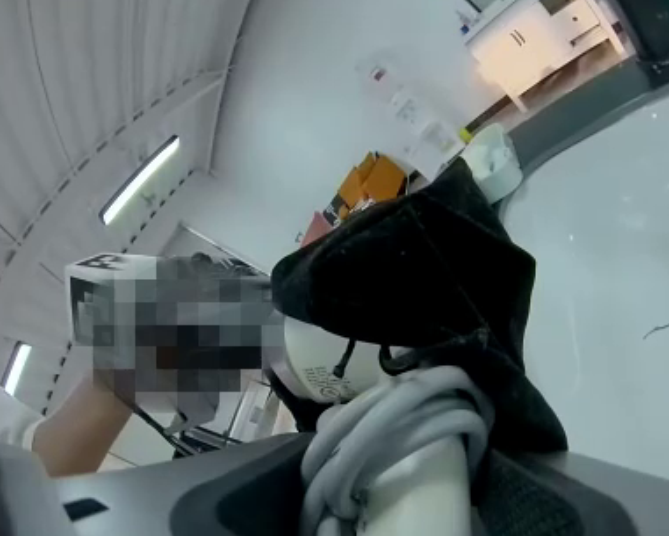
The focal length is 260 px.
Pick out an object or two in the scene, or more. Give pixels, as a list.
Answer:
- bag (406, 278)

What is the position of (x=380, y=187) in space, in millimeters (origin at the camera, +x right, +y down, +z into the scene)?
(504, -948, 3057)

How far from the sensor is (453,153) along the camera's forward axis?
2536 mm

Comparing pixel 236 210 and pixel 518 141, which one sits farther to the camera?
pixel 236 210

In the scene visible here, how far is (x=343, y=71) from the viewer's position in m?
2.619

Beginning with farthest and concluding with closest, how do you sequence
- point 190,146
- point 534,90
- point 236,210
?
point 236,210 > point 190,146 > point 534,90

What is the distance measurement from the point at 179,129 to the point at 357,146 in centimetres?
237.4

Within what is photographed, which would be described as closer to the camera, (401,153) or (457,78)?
(457,78)

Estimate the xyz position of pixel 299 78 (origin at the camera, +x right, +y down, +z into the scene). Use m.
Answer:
(-0.483, -2.167, 2.862)

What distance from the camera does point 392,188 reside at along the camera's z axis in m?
3.126

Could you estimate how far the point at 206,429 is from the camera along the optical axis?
2801 mm

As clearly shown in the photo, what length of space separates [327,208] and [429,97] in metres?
2.302

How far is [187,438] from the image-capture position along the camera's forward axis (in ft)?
9.163

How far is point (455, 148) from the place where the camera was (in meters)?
2.483

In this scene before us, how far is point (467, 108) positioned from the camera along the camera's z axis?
2.333 metres

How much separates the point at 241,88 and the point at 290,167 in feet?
4.152

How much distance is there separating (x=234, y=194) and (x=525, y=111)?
4494mm

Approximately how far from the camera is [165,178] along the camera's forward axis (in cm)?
382.1
